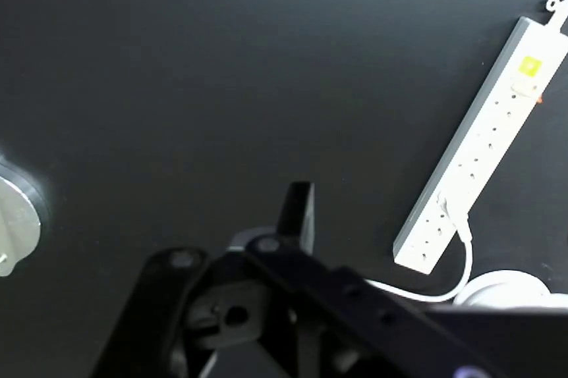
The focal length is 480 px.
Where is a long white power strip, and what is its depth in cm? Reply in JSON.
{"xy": [538, 46], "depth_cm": 49.5}
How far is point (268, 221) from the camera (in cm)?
63.3
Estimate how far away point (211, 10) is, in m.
0.52
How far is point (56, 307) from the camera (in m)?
0.71
